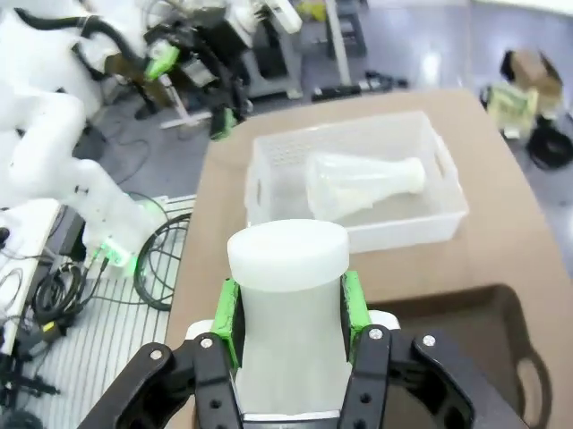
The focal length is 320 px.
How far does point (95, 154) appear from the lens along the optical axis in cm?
244.3

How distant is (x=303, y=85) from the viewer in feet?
7.59

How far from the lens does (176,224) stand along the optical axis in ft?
2.41

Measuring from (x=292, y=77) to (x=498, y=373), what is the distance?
2.23 meters

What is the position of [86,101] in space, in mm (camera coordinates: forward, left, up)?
(2855, 2165, 1305)

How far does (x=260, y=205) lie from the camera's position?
1.553ft

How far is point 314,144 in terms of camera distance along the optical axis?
522 mm

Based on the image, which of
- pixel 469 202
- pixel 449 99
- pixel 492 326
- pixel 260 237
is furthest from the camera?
pixel 449 99

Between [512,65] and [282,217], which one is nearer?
[282,217]

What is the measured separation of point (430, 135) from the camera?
0.45 meters

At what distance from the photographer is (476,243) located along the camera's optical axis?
15.82 inches

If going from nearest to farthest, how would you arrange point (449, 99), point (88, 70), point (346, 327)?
point (346, 327) < point (449, 99) < point (88, 70)

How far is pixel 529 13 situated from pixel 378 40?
253.5 cm

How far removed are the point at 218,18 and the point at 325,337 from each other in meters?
0.33

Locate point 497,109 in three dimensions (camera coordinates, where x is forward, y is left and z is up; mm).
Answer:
(1389, -1106, 597)

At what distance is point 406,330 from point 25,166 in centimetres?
63.0

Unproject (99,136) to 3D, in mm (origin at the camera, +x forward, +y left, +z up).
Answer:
(2507, 1684, 775)

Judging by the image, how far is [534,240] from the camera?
0.38 metres

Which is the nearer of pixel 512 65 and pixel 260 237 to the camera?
pixel 260 237

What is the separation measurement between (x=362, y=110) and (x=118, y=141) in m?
2.62

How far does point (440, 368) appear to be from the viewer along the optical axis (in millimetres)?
84

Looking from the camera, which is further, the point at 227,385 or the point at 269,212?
the point at 269,212

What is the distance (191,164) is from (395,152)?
176.6 cm
